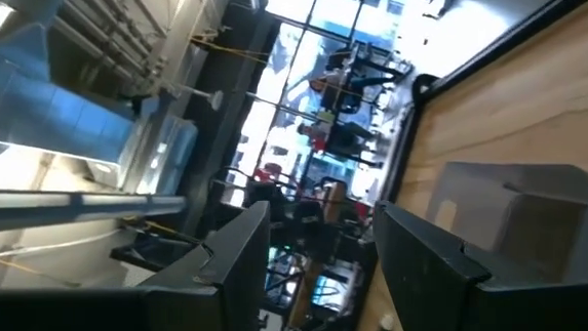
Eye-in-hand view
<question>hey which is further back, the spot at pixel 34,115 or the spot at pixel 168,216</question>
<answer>I think the spot at pixel 168,216.</answer>
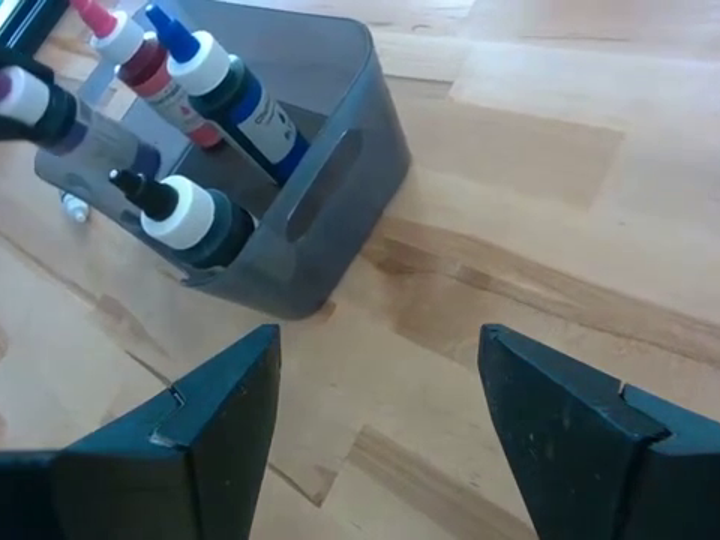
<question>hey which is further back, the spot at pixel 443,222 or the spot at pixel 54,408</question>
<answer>I think the spot at pixel 54,408.</answer>
